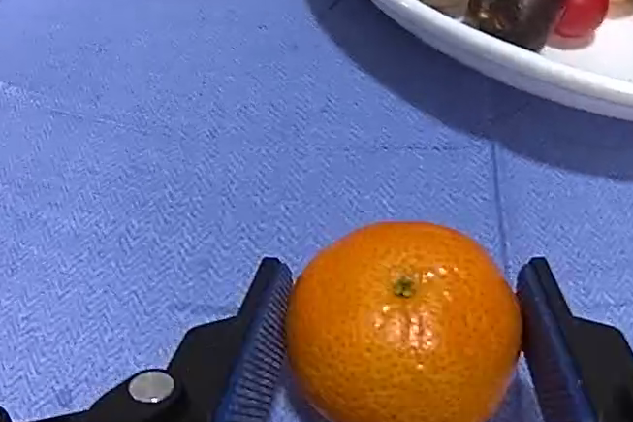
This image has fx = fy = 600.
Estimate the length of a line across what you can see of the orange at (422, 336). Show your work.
Real span ≈ 4.5 cm
Edges: (286, 336), (520, 336)
Apparent span = 520 - 286 = 234 px
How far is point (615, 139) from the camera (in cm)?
19.0
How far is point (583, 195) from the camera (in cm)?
17.4
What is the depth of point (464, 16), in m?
0.19
